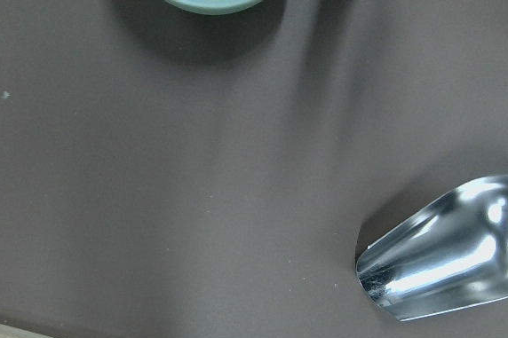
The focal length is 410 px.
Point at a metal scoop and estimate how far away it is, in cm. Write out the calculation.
Pixel: (454, 253)
Endpoints: (439, 197), (465, 307)
Size in the image = √((465 - 439)² + (307 - 197)²) = 113 px
Actual size ≈ 9.1 cm
Distance from the camera = focal length · actual size / size in the image = 410 · 9.1 / 113 = 33.0 cm
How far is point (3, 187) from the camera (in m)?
0.314
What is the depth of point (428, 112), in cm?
33.1
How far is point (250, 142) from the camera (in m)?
0.324
